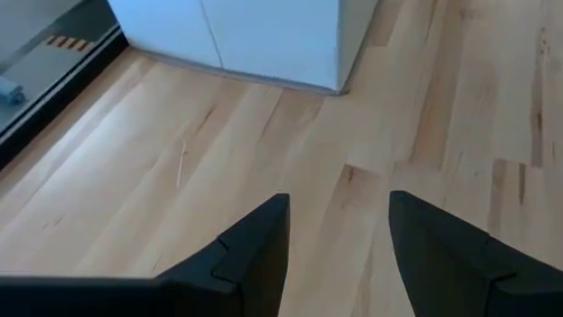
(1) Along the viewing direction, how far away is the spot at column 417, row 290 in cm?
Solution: 8.5 cm
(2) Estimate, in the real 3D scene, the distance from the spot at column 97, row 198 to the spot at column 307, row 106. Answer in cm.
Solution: 22.4 cm
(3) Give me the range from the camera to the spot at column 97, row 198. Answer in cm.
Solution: 34.7 cm
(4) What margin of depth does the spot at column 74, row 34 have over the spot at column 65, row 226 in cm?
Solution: 160.4 cm
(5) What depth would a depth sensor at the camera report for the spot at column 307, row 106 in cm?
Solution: 39.4 cm
